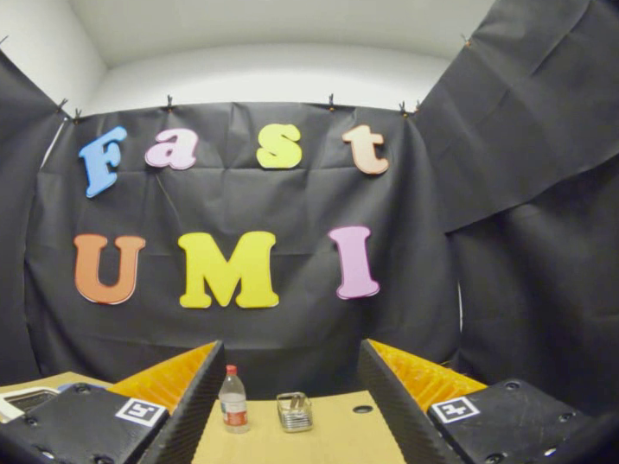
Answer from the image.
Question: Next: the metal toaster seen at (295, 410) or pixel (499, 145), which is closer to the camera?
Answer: The metal toaster seen at (295, 410).

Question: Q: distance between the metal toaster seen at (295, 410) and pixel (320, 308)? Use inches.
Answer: Approximately 18.7 in.

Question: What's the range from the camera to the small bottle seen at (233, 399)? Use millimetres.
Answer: Approximately 486 mm.

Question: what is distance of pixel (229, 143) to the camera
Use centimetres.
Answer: Approximately 108.5 cm.

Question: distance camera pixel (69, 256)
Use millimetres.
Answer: Approximately 776 mm.

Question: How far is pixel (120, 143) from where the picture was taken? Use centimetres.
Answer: Approximately 98.2 cm.

